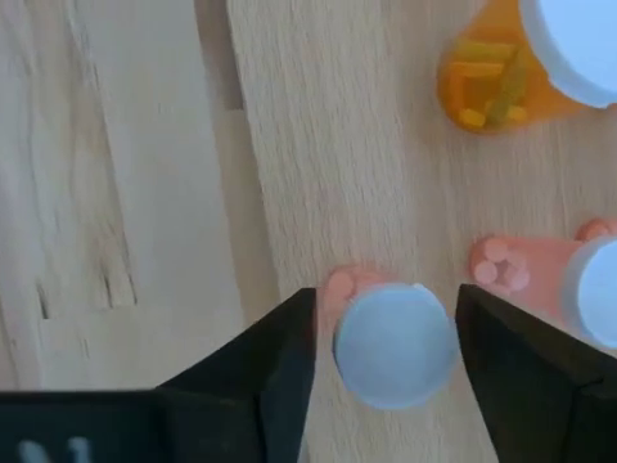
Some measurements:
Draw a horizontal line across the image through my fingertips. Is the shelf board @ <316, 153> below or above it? above
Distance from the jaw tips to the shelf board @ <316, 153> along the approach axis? 5.0 centimetres
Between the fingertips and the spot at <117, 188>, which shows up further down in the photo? the fingertips
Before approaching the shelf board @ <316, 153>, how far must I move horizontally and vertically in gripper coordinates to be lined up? 2.2 centimetres left, 3.0 centimetres up
